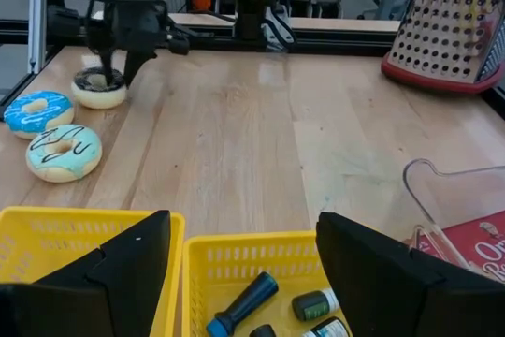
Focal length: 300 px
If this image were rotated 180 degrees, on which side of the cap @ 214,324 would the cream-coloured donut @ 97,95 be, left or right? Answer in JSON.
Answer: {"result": "right"}
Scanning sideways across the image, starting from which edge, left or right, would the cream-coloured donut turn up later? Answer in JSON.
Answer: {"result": "right"}
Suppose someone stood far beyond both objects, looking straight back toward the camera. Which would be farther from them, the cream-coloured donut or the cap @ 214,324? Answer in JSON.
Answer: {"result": "the cap"}
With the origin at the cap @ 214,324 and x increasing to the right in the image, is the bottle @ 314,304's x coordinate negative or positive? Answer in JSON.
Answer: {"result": "positive"}
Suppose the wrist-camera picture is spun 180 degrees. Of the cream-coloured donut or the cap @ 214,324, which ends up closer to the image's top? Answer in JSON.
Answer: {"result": "the cap"}
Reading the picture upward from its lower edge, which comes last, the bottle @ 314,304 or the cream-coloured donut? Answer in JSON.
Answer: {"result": "the cream-coloured donut"}
